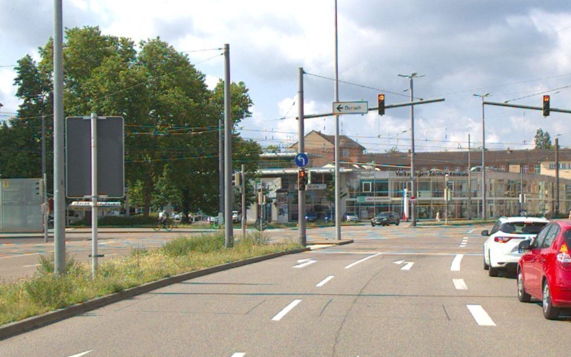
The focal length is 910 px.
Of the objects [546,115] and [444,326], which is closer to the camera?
[444,326]

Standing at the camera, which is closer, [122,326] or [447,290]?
[122,326]

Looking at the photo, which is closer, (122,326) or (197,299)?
(122,326)

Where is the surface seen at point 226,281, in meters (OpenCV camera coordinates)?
(-1.24, 2.07, 19.18)

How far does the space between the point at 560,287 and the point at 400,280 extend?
7043 mm

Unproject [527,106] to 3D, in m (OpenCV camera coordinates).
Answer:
(10.17, -2.87, 38.06)

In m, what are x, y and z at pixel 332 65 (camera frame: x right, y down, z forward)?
(2.00, -4.51, 38.45)

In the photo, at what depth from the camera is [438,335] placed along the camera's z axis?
1121cm

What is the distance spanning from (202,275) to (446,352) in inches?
444

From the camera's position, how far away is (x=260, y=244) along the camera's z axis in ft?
104

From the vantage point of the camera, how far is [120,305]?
47.4 ft

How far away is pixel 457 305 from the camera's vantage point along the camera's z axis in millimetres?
14974

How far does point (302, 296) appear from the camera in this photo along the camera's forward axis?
16134 mm

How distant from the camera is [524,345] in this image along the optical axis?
34.6 ft

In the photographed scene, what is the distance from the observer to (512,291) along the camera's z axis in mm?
17736

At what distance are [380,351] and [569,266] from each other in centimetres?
429

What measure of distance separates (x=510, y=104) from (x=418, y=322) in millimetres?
27218

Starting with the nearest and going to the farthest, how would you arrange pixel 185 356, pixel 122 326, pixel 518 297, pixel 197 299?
1. pixel 185 356
2. pixel 122 326
3. pixel 197 299
4. pixel 518 297

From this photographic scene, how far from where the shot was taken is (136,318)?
1290cm

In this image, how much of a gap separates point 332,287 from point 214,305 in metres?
4.16

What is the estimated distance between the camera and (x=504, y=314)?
13604 millimetres

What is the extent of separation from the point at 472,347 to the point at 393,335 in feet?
3.83

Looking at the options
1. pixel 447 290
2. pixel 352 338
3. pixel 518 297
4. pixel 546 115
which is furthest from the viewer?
pixel 546 115
